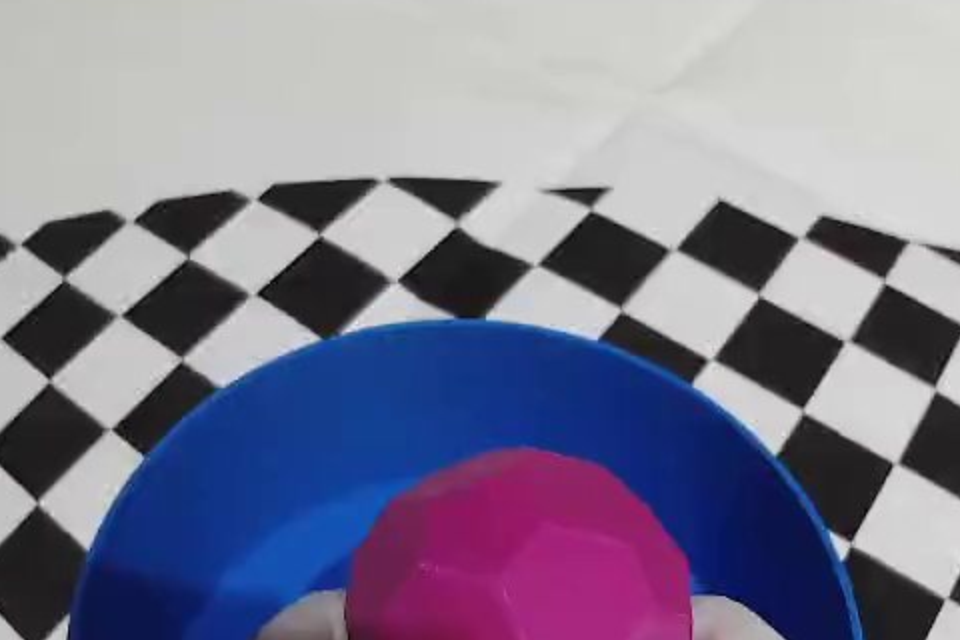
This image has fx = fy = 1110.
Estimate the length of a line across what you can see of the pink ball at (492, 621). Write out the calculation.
Actual span ≈ 3.6 cm
Edges: (347, 621), (691, 621)
Span in the image = 691 − 347 = 344 px
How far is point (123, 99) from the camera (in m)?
0.242
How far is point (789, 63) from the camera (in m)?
0.266
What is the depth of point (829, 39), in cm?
27.5
